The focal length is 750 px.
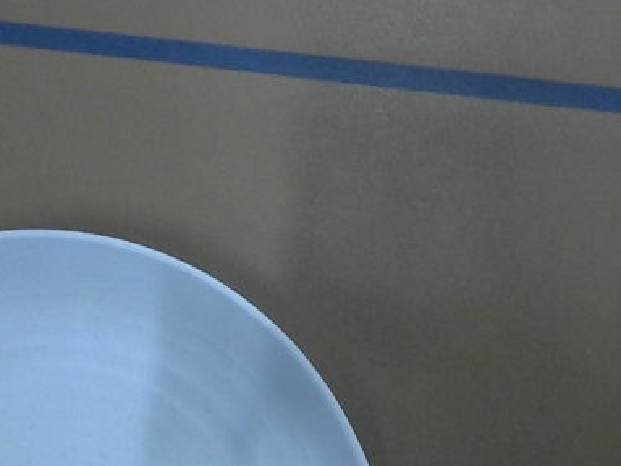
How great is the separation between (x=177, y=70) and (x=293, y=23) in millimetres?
48

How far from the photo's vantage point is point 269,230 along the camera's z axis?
0.264 meters

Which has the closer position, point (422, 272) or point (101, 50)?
point (422, 272)

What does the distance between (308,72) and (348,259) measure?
0.242ft

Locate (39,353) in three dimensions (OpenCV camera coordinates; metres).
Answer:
(-0.090, 0.040, 0.249)

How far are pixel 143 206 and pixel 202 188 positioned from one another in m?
0.022

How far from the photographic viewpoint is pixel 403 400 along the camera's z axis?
9.66 inches

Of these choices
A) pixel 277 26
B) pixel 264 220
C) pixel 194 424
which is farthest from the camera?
pixel 277 26

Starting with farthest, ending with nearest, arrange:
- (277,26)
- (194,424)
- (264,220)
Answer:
(277,26) > (264,220) > (194,424)

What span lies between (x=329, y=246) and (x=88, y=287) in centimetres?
8.2

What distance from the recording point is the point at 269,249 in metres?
0.262

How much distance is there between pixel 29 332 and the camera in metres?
0.248

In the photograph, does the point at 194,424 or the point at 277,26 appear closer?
the point at 194,424

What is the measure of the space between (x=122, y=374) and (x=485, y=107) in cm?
15.9

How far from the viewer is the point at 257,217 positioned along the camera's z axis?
26.6 centimetres

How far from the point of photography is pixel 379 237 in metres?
0.261

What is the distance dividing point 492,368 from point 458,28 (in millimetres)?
127

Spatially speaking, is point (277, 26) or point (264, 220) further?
point (277, 26)

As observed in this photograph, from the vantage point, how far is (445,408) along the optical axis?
24.4cm

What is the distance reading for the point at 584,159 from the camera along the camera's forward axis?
0.266m

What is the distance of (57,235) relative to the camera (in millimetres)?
237

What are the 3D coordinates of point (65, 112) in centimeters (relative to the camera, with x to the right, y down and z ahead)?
(-9.1, -4.5, 28.0)

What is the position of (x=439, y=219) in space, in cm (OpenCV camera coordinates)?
(4.5, -0.5, 26.2)
